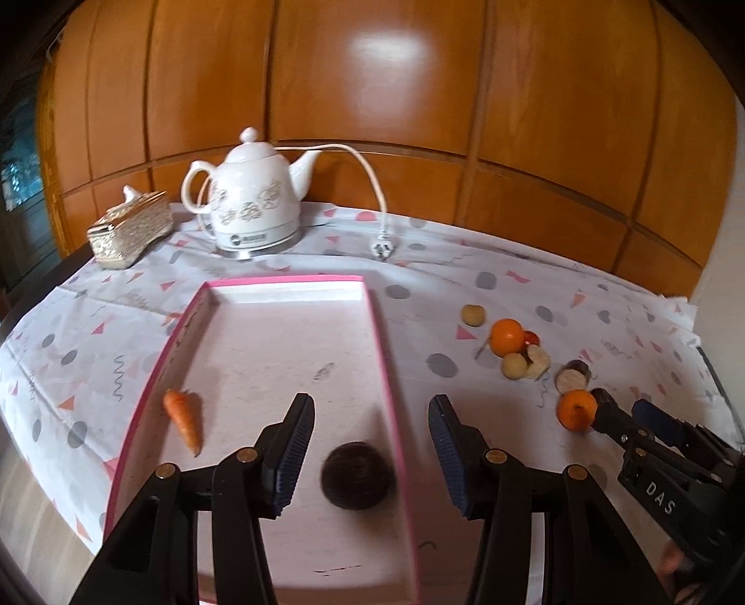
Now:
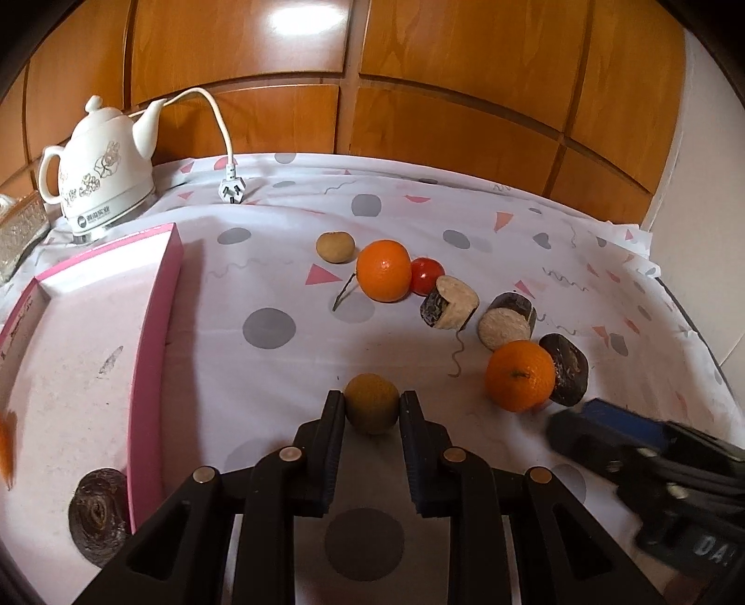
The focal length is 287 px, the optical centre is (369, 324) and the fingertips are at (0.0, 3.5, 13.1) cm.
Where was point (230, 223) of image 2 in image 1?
[391, 280]
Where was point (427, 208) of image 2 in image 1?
[527, 288]
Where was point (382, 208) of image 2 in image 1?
[497, 285]
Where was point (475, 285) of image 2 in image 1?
[551, 351]
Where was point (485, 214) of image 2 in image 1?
[566, 294]
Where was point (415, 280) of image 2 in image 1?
[522, 345]
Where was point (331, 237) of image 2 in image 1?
[471, 308]
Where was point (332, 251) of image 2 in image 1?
[473, 319]
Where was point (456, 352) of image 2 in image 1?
[543, 392]
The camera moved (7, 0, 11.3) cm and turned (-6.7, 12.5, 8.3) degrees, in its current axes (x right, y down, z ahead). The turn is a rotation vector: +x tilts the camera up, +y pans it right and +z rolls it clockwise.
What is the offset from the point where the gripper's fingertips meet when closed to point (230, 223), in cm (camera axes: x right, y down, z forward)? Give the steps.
In image 1: (391, 280)
Lens distortion: too large to triangulate
Depth ≈ 23.5 cm
Right of the camera ≈ -13.1 cm
Down from the camera ≈ -9.5 cm
Offset = (right, down, depth) − fingertips = (-13.1, -9.5, 23.5) − (0.0, 3.5, 13.1) = (-13.1, -13.0, 10.4) cm
Between the fingers? no
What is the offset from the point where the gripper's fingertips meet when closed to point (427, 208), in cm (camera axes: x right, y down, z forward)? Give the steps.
In image 1: (527, 288)
Lens distortion: significant, but it mostly cancels in the depth
Without the rotation = (527, 288) rotated by (6.7, -12.5, -8.3) degrees = (448, 241)
Parallax in y = 241 − 208 = 33 px
Pixels from centre = 241 − 324 = -83 px
Depth = (focal length × move down − pixels from centre × move ahead) ÷ parallax = (287 × 0 − (-83) × 11.3) ÷ 33 = (0 − (-937.9)) ÷ 33 = 937.9 ÷ 33 = 28.4 cm
Right of the camera ≈ 6.2 cm
Down from the camera ≈ -12.3 cm
Offset = (right, down, depth) − fingertips = (6.2, -12.3, 28.4) − (0.0, 3.5, 13.1) = (6.2, -15.8, 15.3) cm
Between the fingers? no
